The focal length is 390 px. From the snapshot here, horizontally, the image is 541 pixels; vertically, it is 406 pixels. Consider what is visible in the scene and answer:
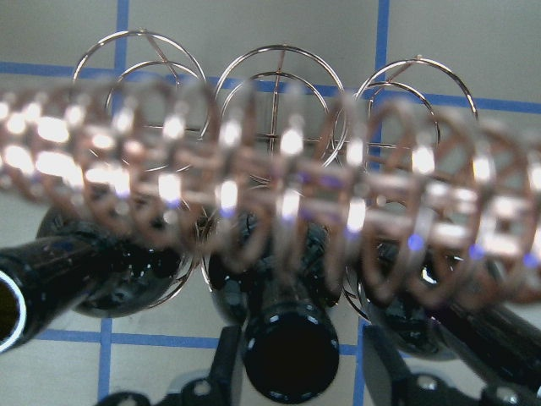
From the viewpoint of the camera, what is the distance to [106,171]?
0.120 meters

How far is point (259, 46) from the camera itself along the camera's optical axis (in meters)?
0.356

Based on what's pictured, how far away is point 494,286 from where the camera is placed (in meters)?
0.123

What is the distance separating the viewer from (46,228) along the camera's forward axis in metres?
0.190

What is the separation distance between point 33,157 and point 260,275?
0.102 meters

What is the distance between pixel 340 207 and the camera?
109 mm

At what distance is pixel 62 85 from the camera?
350mm

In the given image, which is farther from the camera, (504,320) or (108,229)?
(108,229)

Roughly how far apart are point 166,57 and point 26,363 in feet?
1.010

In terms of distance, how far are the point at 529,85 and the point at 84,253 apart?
405 millimetres

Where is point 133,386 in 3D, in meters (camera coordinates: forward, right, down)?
(0.361, -0.131, 0.173)

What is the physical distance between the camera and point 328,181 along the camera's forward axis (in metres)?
0.108

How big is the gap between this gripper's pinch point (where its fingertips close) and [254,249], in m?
0.048

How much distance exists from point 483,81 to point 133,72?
0.323 m

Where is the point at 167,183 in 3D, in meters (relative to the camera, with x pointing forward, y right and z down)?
(0.115, -0.032, -0.005)

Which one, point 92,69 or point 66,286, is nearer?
point 66,286

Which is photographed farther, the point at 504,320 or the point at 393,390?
the point at 504,320

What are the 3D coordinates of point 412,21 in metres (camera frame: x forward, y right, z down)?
(0.362, 0.127, -0.166)

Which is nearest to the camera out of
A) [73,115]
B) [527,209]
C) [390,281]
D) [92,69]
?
[527,209]

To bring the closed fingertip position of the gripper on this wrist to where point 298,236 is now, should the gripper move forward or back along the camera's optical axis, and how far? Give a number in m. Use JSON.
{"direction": "forward", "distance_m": 0.039}

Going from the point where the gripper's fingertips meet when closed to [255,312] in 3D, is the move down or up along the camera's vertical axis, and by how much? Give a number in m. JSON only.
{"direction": "up", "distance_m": 0.026}

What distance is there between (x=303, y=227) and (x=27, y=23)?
324 mm

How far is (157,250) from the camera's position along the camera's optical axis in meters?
0.194

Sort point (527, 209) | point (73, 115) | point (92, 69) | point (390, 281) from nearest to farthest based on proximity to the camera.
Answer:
point (527, 209) < point (73, 115) < point (390, 281) < point (92, 69)

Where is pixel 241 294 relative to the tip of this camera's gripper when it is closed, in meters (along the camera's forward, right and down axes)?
(0.029, -0.027, -0.015)

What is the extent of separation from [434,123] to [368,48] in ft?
0.301

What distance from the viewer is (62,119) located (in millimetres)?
127
